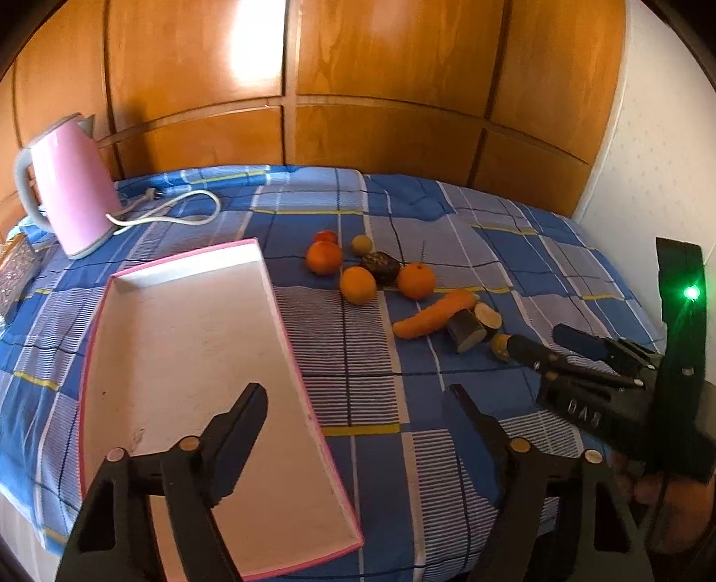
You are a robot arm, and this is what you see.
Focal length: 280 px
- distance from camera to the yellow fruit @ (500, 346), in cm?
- Maybe 23.7 centimetres.
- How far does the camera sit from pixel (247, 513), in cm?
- Depth: 12.7 centimetres.
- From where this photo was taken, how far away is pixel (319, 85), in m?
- The camera is 0.391 metres from pixel (319, 85).
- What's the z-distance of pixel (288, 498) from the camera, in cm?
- The camera is 14.0 centimetres from pixel (288, 498).
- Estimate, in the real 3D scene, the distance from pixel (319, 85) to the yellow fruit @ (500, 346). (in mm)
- approx 483 millimetres
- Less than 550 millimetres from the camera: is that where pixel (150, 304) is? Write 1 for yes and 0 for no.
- 1
